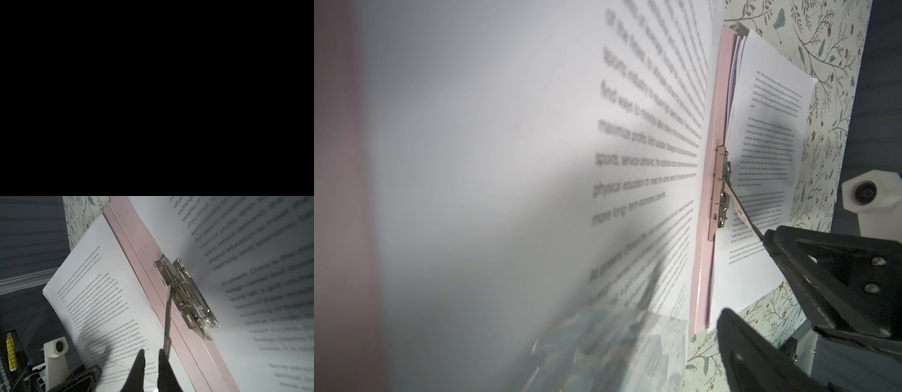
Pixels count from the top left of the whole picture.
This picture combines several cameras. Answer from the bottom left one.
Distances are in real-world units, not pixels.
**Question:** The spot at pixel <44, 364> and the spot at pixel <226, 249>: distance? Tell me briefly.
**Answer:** Somewhere around 0.315 m.

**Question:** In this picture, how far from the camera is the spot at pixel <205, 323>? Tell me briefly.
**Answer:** 0.119 m.

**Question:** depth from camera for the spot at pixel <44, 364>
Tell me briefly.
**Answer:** Depth: 0.201 m.

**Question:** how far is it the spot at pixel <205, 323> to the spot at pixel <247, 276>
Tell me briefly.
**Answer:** It comes to 0.056 m.

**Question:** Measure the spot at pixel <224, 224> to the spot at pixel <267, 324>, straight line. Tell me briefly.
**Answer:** Estimated: 0.070 m.

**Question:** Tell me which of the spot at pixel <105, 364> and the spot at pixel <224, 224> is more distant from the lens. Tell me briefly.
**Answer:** The spot at pixel <105, 364> is further away.

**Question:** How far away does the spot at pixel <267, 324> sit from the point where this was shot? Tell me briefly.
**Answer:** Close to 0.084 m.

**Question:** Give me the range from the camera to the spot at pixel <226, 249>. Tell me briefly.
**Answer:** I'd say 0.084 m.

